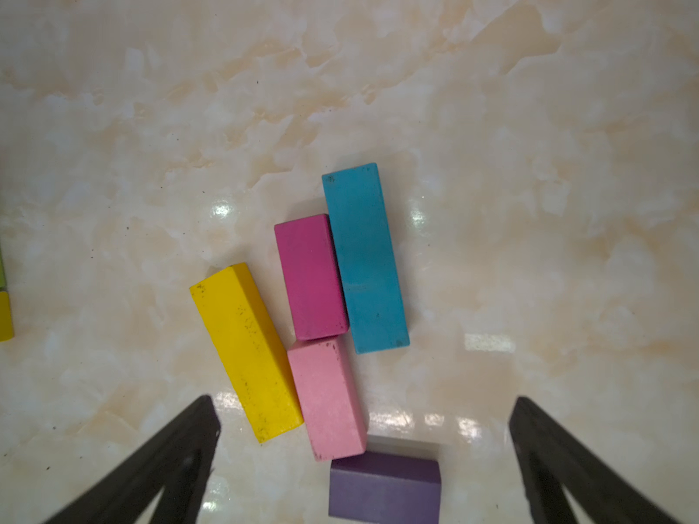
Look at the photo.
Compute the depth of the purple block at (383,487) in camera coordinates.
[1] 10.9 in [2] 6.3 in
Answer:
2
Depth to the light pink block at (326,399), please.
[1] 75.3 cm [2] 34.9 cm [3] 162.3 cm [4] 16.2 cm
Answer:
4
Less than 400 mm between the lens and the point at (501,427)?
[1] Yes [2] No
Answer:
1
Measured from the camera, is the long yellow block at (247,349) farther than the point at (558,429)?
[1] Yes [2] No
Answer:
1
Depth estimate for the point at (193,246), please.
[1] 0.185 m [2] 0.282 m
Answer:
1
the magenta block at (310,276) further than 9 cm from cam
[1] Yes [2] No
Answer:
1
